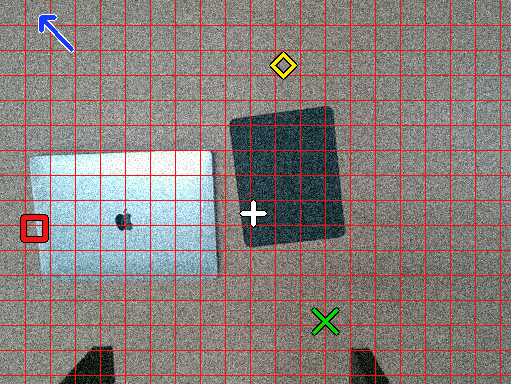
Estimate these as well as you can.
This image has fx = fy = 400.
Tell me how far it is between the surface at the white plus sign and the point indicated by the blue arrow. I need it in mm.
461 millimetres
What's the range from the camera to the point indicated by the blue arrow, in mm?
652 millimetres
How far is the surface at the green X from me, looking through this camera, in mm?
657 millimetres
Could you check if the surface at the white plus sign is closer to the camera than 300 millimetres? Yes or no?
no
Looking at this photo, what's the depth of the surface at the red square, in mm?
675 millimetres
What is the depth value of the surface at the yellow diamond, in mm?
634 millimetres
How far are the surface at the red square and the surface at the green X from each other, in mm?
516 millimetres
